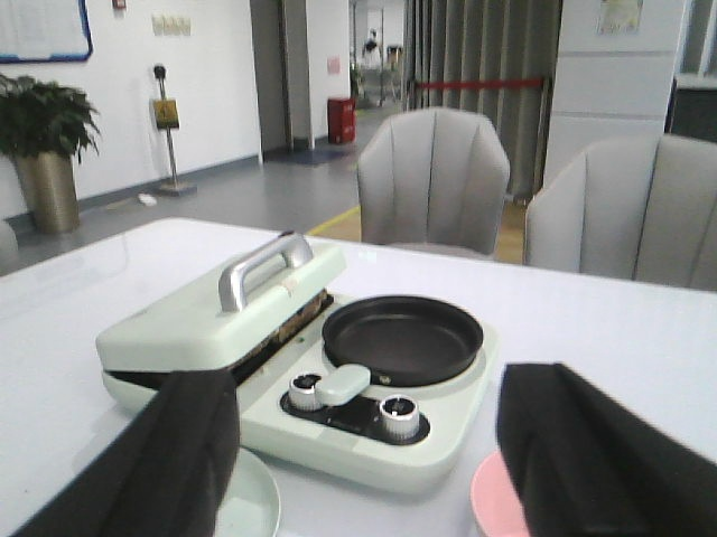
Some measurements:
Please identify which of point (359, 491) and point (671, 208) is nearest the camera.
point (359, 491)
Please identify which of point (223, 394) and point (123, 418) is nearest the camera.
point (223, 394)
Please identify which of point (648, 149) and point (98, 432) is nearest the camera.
point (98, 432)
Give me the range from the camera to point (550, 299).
about 80.0 cm
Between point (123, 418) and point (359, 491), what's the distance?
about 26.1 cm
